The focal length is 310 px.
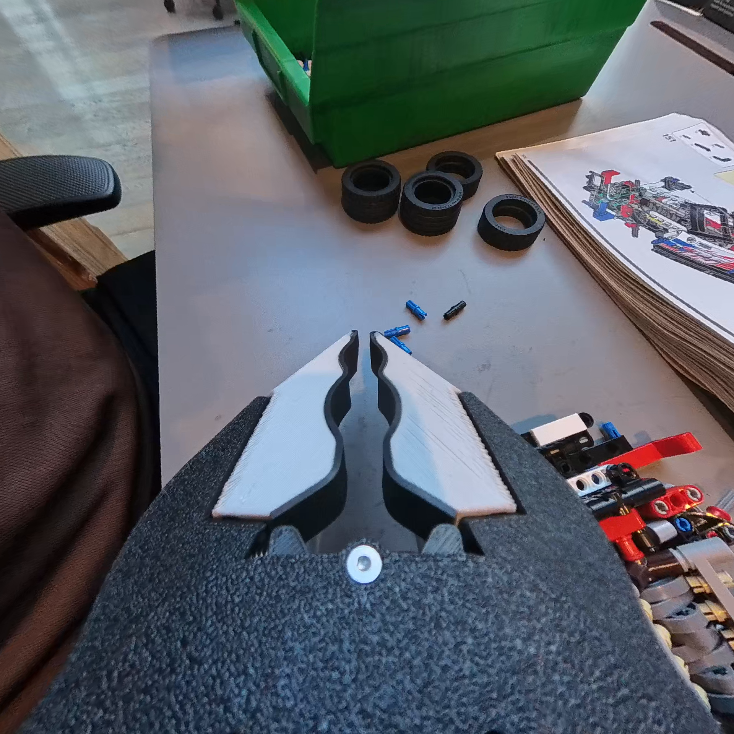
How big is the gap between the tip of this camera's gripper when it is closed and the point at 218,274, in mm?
128

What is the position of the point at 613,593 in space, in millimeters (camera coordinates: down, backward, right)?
(38, -52, 41)

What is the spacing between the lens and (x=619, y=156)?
251mm

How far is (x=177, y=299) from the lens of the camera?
0.668 feet

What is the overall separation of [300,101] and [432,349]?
20.0 cm

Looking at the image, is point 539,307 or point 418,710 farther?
point 539,307

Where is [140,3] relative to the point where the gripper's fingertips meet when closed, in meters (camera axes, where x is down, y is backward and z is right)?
(-2.499, -1.977, -1.566)

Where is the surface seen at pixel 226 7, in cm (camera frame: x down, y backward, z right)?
(-242.1, -207.4, -94.9)

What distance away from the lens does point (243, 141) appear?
277 millimetres

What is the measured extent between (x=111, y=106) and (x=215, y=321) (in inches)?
88.20

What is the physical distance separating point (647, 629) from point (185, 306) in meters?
0.236

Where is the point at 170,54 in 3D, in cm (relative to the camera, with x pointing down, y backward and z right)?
(-35.2, -34.7, -22.2)

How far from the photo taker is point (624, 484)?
0.425 feet

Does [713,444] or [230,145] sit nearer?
[713,444]

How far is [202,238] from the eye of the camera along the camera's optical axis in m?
0.227

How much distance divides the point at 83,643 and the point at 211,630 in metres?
0.020

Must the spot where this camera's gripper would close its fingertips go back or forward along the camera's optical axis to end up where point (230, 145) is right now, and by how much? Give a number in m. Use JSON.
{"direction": "forward", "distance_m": 0.122}

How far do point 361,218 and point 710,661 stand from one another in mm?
270

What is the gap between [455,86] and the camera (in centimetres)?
23.9

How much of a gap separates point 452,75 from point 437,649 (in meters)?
0.321

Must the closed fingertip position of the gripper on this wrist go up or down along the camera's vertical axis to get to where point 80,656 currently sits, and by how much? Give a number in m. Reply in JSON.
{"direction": "down", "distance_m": 0.056}

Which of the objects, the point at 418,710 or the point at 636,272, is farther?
the point at 636,272

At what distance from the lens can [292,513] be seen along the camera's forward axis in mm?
64

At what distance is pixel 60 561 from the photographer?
0.523 ft

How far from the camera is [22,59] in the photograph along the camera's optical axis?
179.3cm

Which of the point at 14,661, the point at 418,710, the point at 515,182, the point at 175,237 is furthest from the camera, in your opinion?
the point at 515,182

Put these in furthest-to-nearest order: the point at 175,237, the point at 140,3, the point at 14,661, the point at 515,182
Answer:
the point at 140,3
the point at 515,182
the point at 175,237
the point at 14,661
